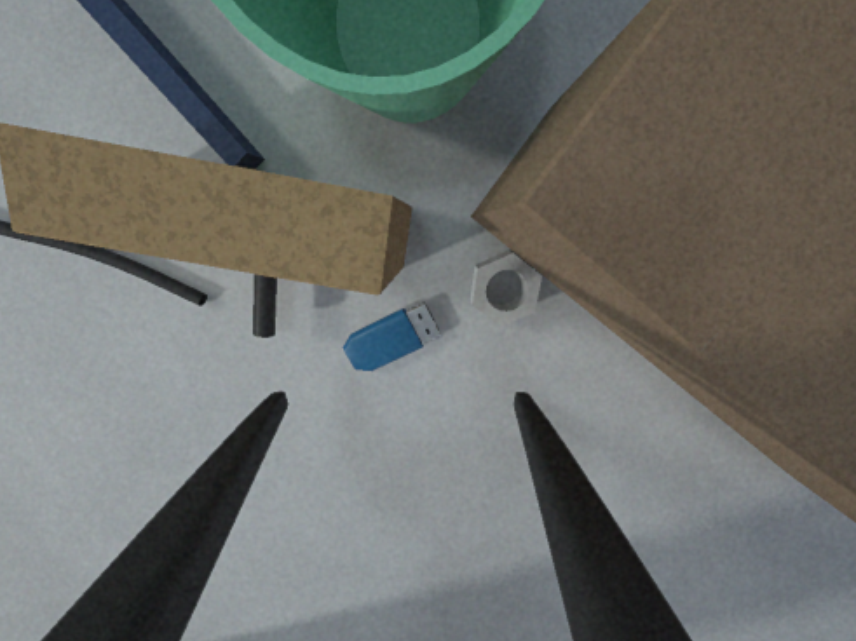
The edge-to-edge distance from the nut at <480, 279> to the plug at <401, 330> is 0.7in.
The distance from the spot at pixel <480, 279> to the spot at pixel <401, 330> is 1.6in.
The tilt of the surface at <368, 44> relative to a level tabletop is 0°.
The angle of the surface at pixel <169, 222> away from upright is 90°.
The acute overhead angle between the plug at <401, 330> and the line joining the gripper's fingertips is 27°.
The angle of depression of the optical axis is 76°.
